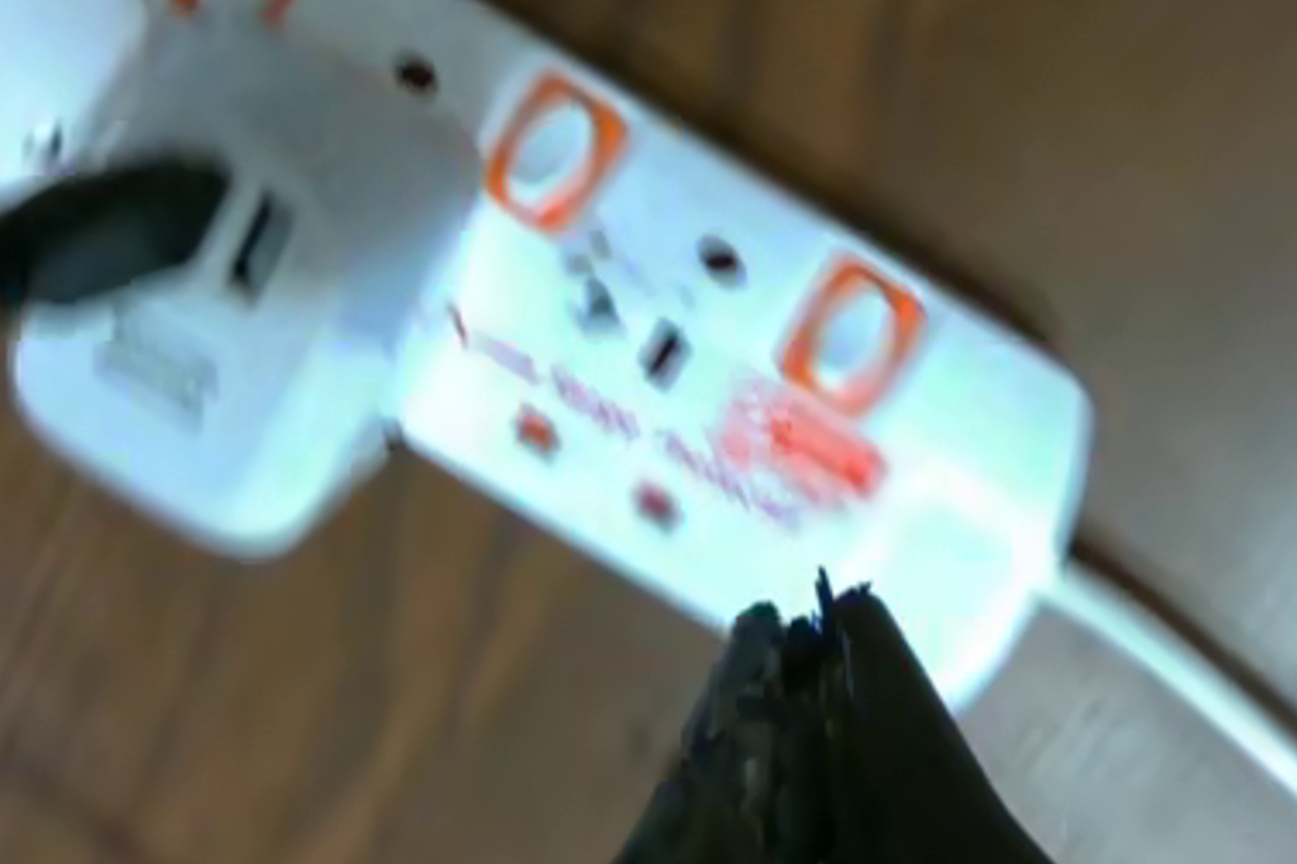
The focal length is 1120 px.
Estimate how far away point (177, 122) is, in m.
0.139
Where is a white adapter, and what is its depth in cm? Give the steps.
Location: (208, 387)
Endpoints: (160, 517), (321, 59)
Span in pixels = sqrt((321 - 160)^2 + (517 - 59)^2) = 485 px
Physical span ≈ 6.6 cm
Distance = focal length * physical span / span in pixels = 1120 * 6.6 / 485 = 15.2 cm
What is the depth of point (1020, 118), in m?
0.186
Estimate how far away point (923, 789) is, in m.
0.068
